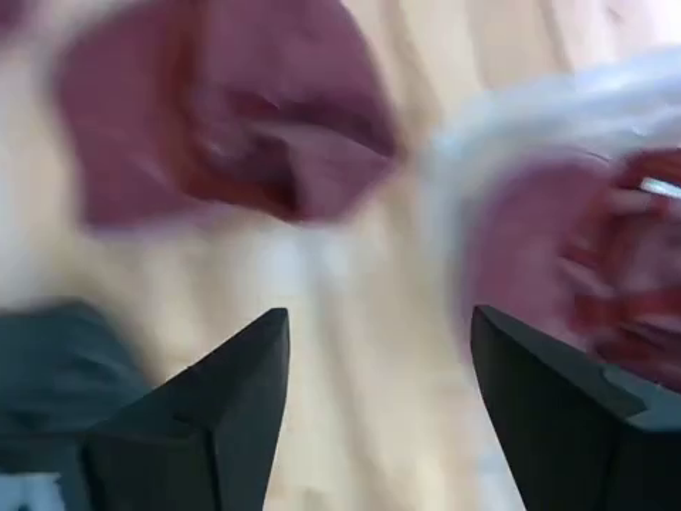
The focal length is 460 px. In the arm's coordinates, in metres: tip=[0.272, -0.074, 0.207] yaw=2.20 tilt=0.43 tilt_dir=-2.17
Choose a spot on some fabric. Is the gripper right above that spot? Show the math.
Fabric: pixel (223, 97)
Where the gripper would land: (406, 294)
Gap right in the image ≈ -0.124 m
Gap up in the image ≈ 0.134 m
Image right, in the arm's axes = (cos(yaw), sin(yaw)) = (cos(2.20), sin(2.20)) = (-0.589, 0.808)
Image up, in the arm's axes = (-sin(yaw), cos(yaw)) = (-0.808, -0.589)
Move = gap right × image right + gap up × image up = -0.124 × (-0.589, 0.808) + 0.134 × (-0.808, -0.589) = (-0.035, -0.179) m
Target = tip + move = (0.272, -0.074) + (-0.035, -0.179) = (0.237, -0.253) m
Length of the move = √((-0.035)² + (-0.179)²) = 0.182 m
Lined up (within 0.02 m)? 0.182 ≥ 0.02, so no
